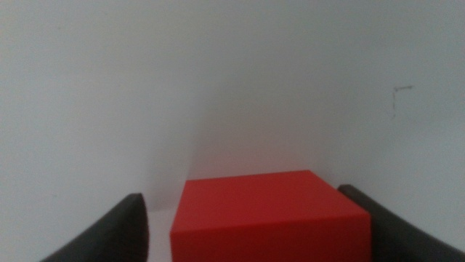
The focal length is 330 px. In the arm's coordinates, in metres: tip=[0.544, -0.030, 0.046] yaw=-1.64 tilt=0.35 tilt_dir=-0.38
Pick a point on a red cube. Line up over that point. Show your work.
Red cube: pixel (268, 214)
Where the gripper would land: (243, 216)
Gap right in the image: about 0.005 m
Gap up in the image: about 0.006 m
Image right, in the arm's axes = (cos(yaw), sin(yaw)) = (cos(-1.64), sin(-1.64)) = (-0.069, -0.998)
Image up, in the arm's axes = (-sin(yaw), cos(yaw)) = (0.998, -0.069)
Move = gap right * image right + gap up * image up = 0.005 * (-0.069, -0.998) + 0.006 * (0.998, -0.069) = (0.006, -0.005) m
New position = tip + move = (0.544, -0.030) + (0.006, -0.005) = (0.550, -0.035) m
Length of the move = sqrt(0.006^2 + (-0.005)^2) = 0.008 m
Lined up already (within 0.02 m)? 0.008 < 0.02, so yes
